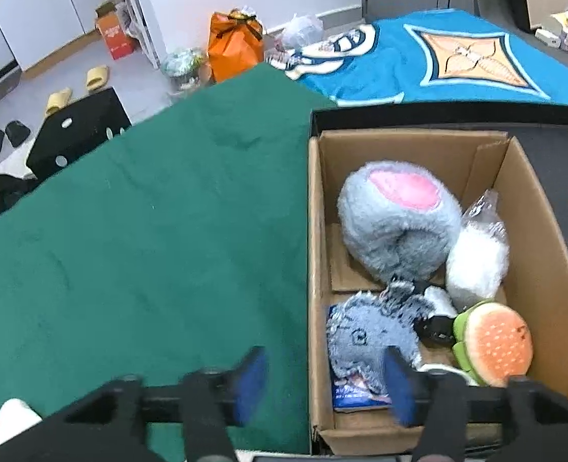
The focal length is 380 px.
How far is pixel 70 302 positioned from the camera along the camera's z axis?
34.2 cm

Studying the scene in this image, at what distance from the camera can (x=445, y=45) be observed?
1.644 ft

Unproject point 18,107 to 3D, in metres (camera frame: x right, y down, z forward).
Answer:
(-1.563, -0.746, 1.722)

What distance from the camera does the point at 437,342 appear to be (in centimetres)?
22.4

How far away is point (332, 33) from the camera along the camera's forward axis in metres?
1.485

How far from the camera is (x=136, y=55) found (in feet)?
5.467

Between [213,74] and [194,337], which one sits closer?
[194,337]

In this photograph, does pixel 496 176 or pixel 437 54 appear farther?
pixel 437 54

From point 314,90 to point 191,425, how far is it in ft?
1.500

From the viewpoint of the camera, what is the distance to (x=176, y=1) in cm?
114.2

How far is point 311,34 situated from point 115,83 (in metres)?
0.914

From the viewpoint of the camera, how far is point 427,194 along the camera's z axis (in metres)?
0.239

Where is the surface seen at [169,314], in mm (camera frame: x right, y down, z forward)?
(-102, 71, 316)

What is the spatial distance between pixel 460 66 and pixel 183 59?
1022 mm

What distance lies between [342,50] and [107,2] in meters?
1.726

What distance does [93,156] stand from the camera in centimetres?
46.6

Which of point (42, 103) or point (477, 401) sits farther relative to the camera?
point (42, 103)

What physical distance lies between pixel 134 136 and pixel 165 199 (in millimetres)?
143

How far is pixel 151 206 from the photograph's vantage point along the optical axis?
39.6cm

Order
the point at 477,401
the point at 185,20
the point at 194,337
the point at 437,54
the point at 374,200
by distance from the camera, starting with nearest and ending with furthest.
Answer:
the point at 477,401 < the point at 374,200 < the point at 194,337 < the point at 437,54 < the point at 185,20

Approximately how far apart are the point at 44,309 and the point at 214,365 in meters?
0.215

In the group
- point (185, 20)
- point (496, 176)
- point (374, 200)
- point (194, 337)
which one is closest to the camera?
point (374, 200)

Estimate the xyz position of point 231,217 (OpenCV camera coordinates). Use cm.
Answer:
(-5.2, -1.3, 36.8)
